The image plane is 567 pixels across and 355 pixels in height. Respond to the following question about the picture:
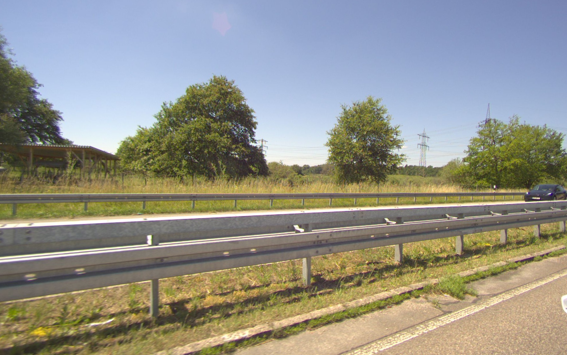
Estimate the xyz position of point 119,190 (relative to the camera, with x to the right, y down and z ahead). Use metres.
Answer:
(-7.37, 0.55, 13.49)

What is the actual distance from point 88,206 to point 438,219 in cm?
1225

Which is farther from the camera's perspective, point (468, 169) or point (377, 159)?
point (468, 169)

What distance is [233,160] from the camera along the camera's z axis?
34.0 metres

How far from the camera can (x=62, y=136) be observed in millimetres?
46813

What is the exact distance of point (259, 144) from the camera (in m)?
38.6

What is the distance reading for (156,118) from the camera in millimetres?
35977

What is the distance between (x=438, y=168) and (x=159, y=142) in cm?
4729

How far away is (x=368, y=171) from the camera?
30.8 metres

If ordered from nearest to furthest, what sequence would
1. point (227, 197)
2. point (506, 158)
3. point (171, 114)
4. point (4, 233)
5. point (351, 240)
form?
1. point (351, 240)
2. point (4, 233)
3. point (227, 197)
4. point (171, 114)
5. point (506, 158)

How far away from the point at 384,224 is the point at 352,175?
25.9 metres

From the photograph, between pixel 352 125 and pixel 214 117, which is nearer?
pixel 352 125

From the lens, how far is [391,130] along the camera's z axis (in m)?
30.9

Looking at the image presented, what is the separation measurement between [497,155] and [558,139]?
14.8m

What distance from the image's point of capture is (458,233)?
6212mm

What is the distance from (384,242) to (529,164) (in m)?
57.5

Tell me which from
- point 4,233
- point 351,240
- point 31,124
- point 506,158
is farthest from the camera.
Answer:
point 506,158

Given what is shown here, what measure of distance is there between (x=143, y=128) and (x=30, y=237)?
33.1m

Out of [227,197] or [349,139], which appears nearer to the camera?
[227,197]

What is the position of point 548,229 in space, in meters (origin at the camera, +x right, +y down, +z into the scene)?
(7.86, 1.49, 8.77)

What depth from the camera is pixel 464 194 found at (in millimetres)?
28816

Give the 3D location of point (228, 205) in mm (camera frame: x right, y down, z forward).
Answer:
(-2534, 1237, 13809)

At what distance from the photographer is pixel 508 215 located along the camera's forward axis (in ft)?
22.3
